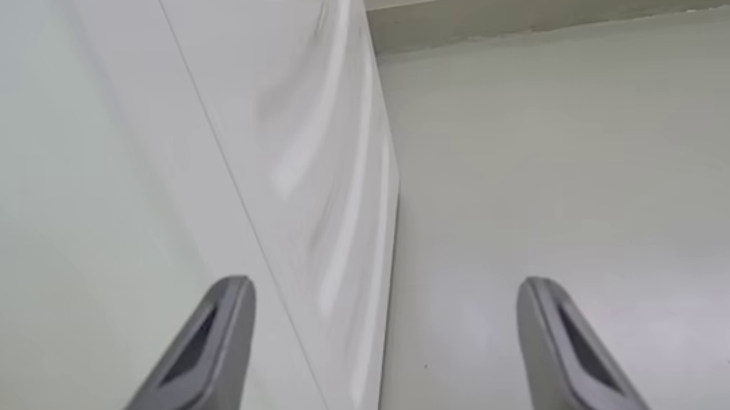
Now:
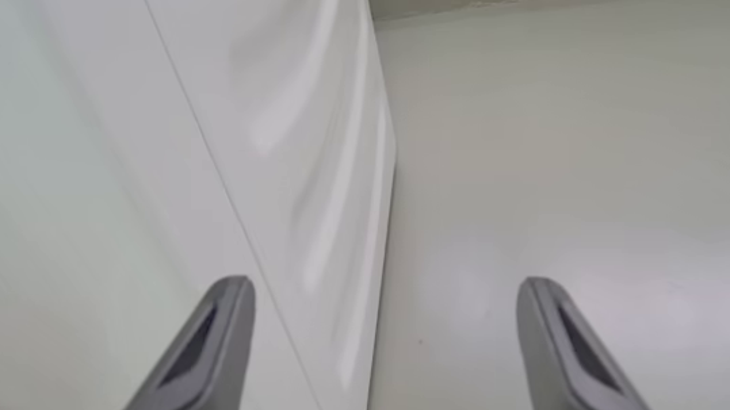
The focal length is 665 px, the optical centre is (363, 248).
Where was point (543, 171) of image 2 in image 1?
[541, 199]
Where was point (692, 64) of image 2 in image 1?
[681, 95]
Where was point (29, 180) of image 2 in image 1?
[90, 225]
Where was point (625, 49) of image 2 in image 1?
[617, 81]
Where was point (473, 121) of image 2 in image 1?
[473, 151]
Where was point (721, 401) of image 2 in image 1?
out of view
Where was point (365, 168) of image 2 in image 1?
[371, 200]
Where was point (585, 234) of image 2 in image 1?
[581, 259]
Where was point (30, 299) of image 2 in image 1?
[82, 327]
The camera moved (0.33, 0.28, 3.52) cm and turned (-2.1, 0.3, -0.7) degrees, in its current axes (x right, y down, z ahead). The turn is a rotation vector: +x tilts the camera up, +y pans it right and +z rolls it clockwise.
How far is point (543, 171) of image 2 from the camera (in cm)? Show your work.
Match in image 1: (541, 199)
Lens distortion: small
Without the rotation = (541, 199) rotated by (2.1, -0.3, 0.7) degrees = (539, 177)
Parallax in y = 177 − 171 = 6 px, too small to triangulate
Estimated depth ≈ 71.3 cm
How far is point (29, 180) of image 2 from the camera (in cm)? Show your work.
Match in image 1: (90, 225)
Lens distortion: small
Without the rotation = (90, 225) rotated by (2.1, -0.3, 0.7) degrees = (86, 197)
Parallax in x = 86 − 29 = 57 px
Pixels from centre = 86 − 363 = -277 px
Depth = (focal length × move right − pixels from centre × move ahead) ÷ parallax = (665 × 0.33 − (-277) × 3.52) ÷ 57 = (219.45 − (-975.04)) ÷ 57 = 1194.49 ÷ 57 = 21.0 cm
